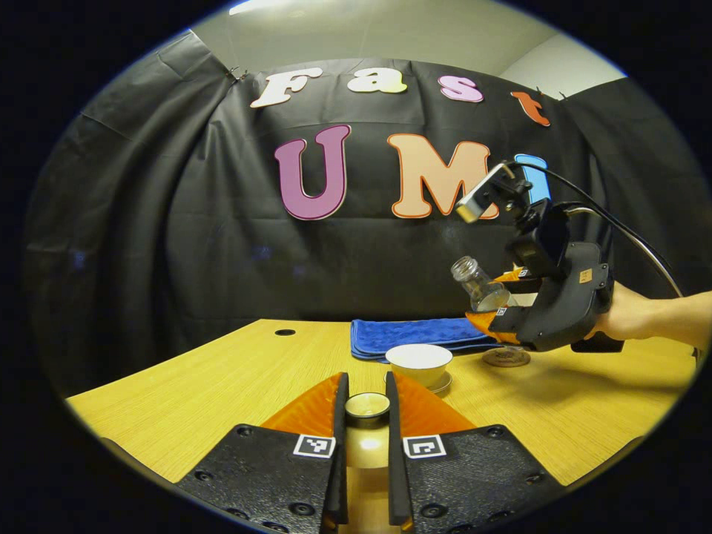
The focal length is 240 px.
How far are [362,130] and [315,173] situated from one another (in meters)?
0.24

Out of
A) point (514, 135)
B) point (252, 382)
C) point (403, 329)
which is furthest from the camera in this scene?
point (514, 135)

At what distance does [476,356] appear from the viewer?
0.35m

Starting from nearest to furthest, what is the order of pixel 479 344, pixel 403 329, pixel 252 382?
pixel 252 382 < pixel 479 344 < pixel 403 329

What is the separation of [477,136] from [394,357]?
834 mm

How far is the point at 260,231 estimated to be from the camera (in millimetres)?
685

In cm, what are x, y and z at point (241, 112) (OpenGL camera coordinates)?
(-46.4, 69.6, -66.4)

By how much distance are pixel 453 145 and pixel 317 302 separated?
722 mm

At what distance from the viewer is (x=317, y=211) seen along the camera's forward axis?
66.2 centimetres

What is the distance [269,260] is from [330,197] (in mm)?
279

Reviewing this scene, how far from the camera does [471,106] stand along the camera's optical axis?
638mm

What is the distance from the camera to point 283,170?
67.0cm

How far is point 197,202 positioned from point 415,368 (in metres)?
0.78

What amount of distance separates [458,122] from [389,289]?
0.72 m

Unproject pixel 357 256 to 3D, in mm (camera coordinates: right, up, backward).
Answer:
(3, 32, -671)

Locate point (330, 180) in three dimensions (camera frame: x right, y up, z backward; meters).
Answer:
(-0.075, 0.280, -0.635)

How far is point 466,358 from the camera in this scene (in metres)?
0.35

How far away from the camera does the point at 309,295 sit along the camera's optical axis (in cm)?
68.9

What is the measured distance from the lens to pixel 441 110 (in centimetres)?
64.5

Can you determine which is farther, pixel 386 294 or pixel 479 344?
pixel 386 294

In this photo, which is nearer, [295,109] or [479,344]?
[479,344]

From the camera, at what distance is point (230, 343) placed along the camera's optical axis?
17.36 inches

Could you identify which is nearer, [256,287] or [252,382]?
[252,382]
